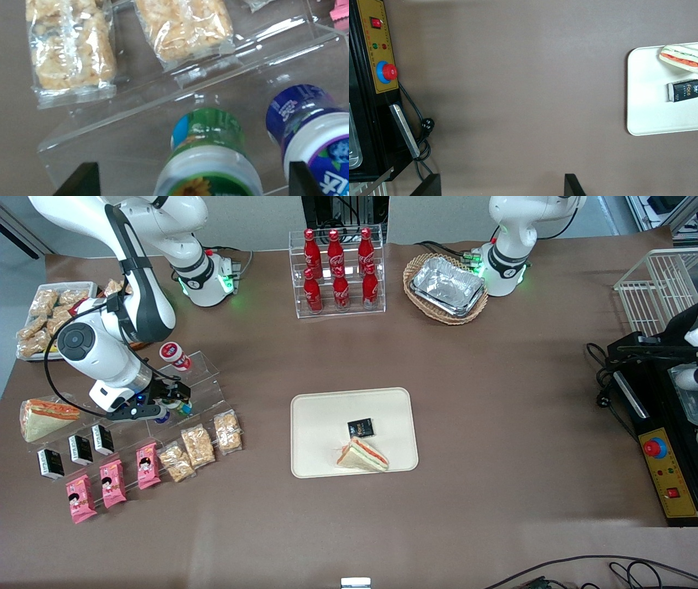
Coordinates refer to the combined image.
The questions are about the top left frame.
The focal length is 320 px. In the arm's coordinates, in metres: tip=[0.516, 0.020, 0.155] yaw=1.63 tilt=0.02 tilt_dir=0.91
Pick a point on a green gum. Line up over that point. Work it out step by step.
Green gum: pixel (208, 184)
Spot straight below the gripper: (197, 164)
Offset right in the image ≈ 0.006 m
Offset up in the image ≈ -0.006 m
Image right, in the arm's axes = (cos(yaw), sin(yaw)) = (cos(1.63), sin(1.63)) = (-0.059, 0.998)
Image up, in the arm's axes = (-sin(yaw), cos(yaw)) = (-0.998, -0.059)
Move = offset right × image right + offset up × image up = 0.006 × (-0.059, 0.998) + (-0.006) × (-0.998, -0.059) = (0.006, 0.006) m
Target = tip + move = (0.516, 0.020) + (0.006, 0.006) = (0.522, 0.026) m
Length of the move = √(0.006² + 0.006²) = 0.008 m
Lined up before moving (within 0.02 m)? 0.008 < 0.02, so yes
